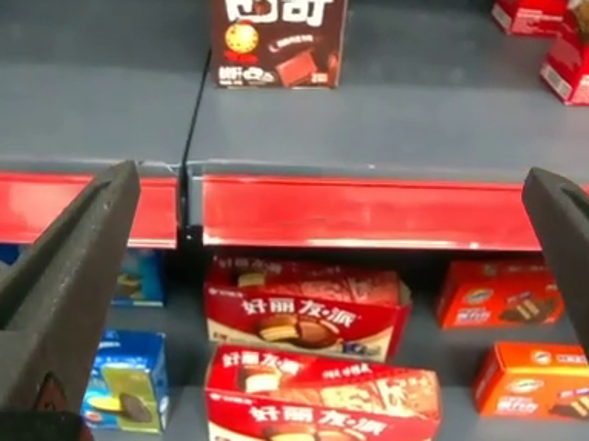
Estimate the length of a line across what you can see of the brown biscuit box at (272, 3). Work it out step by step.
True size: about 8.3 cm
Edge pixels: (211, 3), (346, 3)
Size in pixels = 346 - 211 = 135 px
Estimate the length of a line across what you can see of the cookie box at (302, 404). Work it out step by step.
True size: about 22.6 cm
Edge pixels: (206, 392), (439, 423)
Size in pixels = sqrt((439 - 206)^2 + (423 - 392)^2) = 235 px
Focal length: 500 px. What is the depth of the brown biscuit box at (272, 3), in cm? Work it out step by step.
Depth = focal length * true size / size in pixels = 500 * 8.3 / 135 = 30.7 cm
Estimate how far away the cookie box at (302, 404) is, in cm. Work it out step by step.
Depth = focal length * true size / size in pixels = 500 * 22.6 / 235 = 48.1 cm
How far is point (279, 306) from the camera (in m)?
0.590
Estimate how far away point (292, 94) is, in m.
0.341
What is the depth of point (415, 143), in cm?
30.4
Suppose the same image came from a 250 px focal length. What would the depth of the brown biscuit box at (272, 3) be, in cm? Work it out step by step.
Depth = focal length * true size / size in pixels = 250 * 8.3 / 135 = 15.4 cm
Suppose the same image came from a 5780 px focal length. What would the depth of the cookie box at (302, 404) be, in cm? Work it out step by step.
Depth = focal length * true size / size in pixels = 5780 * 22.6 / 235 = 555.9 cm
